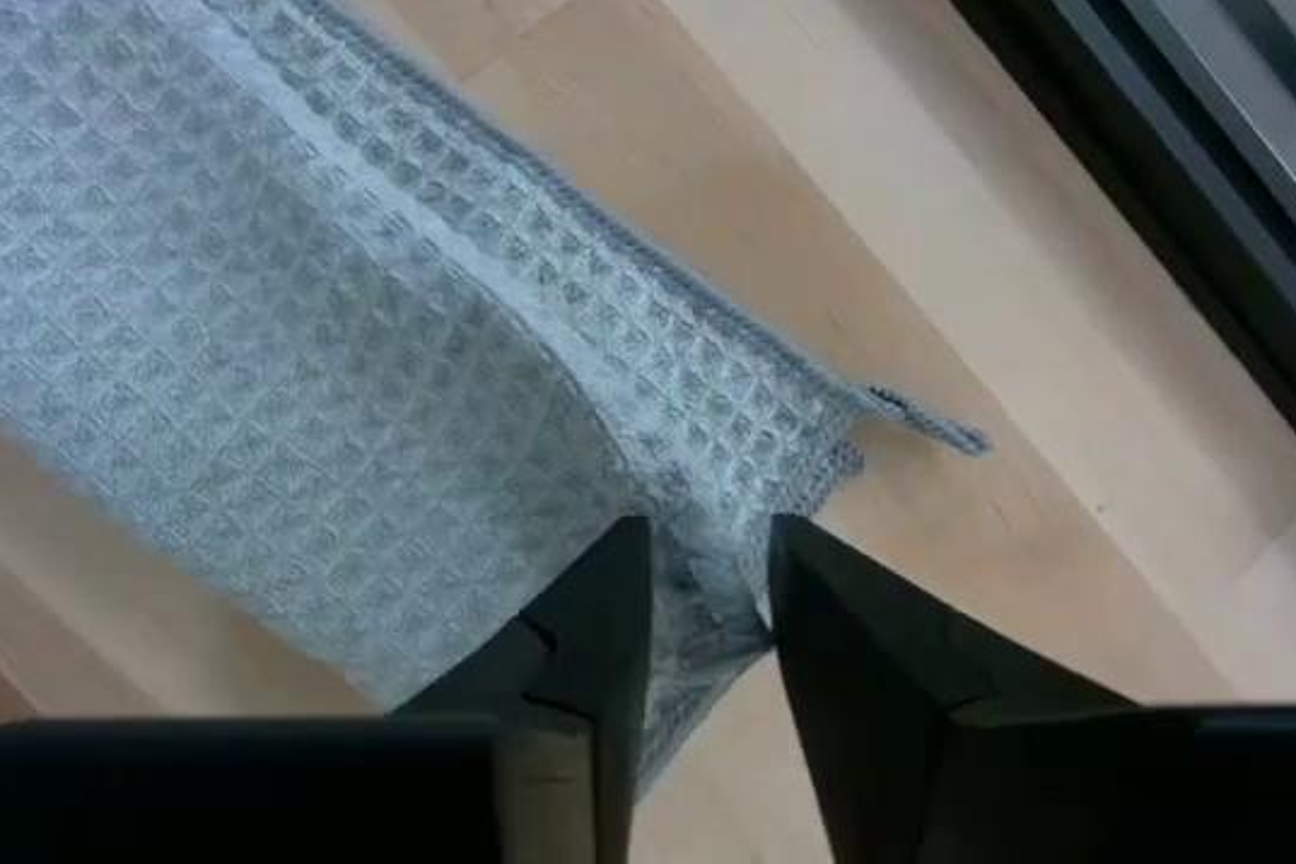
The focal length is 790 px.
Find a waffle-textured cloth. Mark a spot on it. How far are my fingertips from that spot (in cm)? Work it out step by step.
Where the fingertips would meet: at (725, 560), depth ≈ 10.9 cm
Waffle-textured cloth: at (254, 283), depth ≈ 13.6 cm
Ahead = object depth - fingertip depth = 13.6 - 10.9 = 2.7 cm
Right of the fingertips ≈ -7.9 cm
Down from the fingertips ≈ -4.3 cm
Distance = √(ahead² + right² + down²) = √(2.7² + (-7.9)² + (-4.3)²) = 9.4 cm
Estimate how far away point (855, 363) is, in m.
0.164
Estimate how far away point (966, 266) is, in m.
0.170
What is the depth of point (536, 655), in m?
0.068
